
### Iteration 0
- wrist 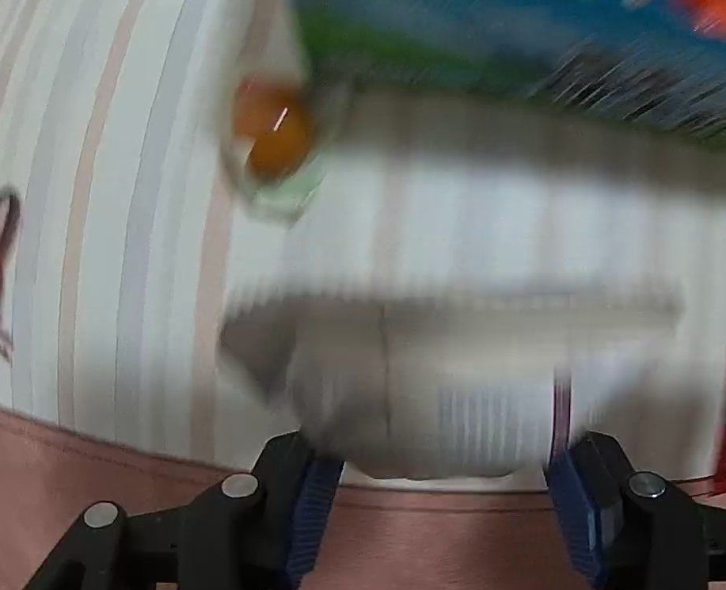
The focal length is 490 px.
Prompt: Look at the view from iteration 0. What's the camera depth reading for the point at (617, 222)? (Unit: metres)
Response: about 0.253 m

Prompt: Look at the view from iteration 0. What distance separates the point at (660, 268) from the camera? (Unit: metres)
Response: about 0.251 m


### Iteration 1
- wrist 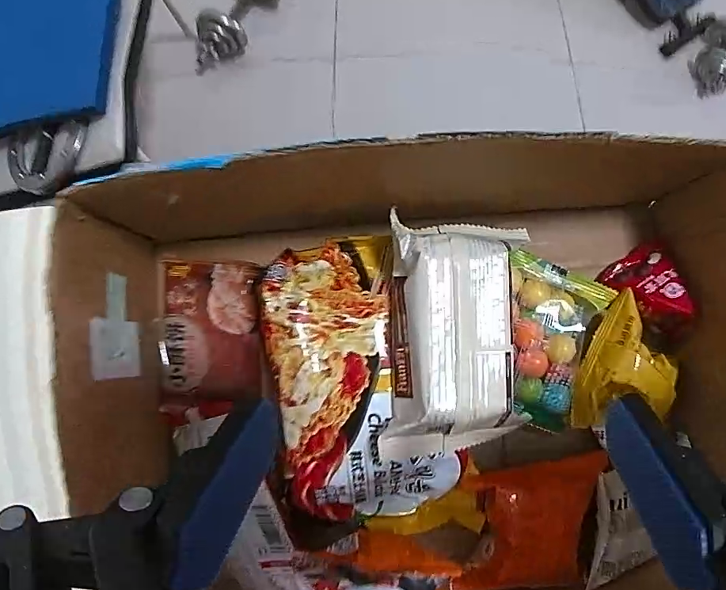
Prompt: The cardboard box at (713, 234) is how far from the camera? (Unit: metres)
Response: about 0.205 m

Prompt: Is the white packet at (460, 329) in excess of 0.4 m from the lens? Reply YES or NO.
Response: NO

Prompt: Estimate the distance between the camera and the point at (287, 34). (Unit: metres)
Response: about 1.070 m


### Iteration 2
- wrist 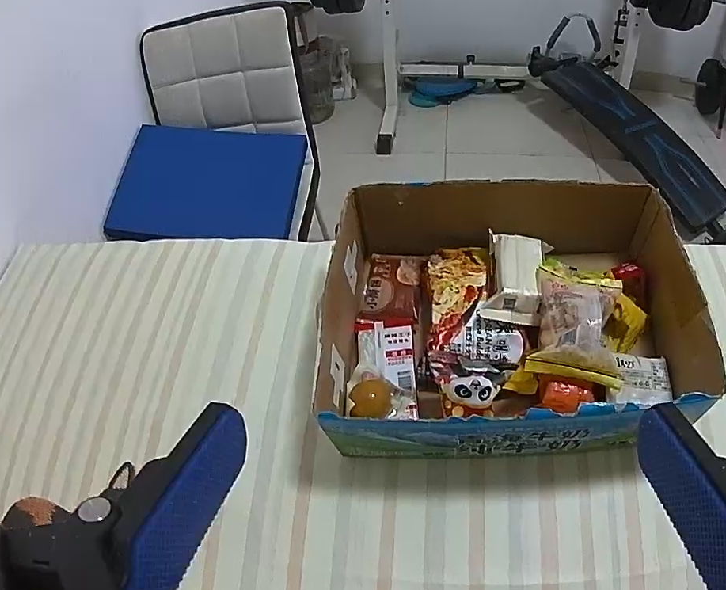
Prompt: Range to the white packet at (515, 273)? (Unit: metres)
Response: about 0.428 m

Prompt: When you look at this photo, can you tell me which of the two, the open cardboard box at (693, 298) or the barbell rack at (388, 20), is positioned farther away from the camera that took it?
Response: the barbell rack

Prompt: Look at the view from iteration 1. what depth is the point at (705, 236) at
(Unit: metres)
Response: about 0.211 m

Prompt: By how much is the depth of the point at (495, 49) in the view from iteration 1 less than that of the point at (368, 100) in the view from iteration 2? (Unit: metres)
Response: 1.099 m

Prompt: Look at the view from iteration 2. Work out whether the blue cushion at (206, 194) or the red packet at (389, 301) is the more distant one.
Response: the blue cushion

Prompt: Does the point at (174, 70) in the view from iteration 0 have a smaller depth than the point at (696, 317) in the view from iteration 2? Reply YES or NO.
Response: YES

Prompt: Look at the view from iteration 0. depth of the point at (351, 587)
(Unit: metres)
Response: about 0.255 m

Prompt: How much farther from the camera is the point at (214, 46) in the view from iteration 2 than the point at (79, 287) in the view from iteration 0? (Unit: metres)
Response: 0.792 m

